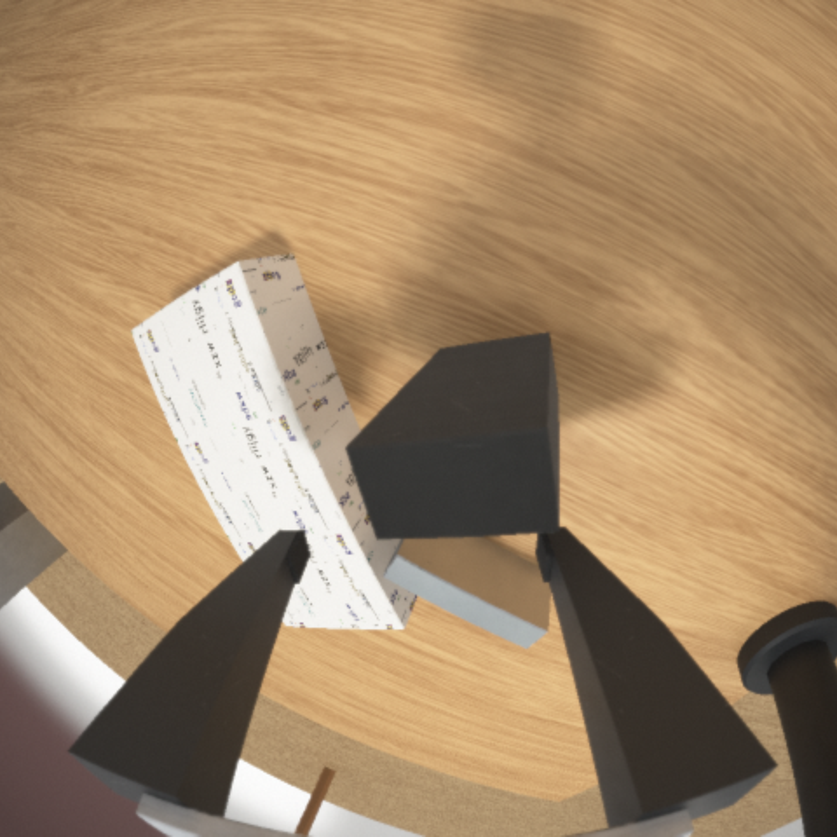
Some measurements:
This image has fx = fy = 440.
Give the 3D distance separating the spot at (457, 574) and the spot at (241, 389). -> Approx. 0.135 metres
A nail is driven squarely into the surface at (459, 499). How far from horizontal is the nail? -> Approx. 90°
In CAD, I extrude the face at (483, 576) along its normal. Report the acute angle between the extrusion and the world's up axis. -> Approx. 90°
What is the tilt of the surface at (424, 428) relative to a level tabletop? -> Approx. 90°
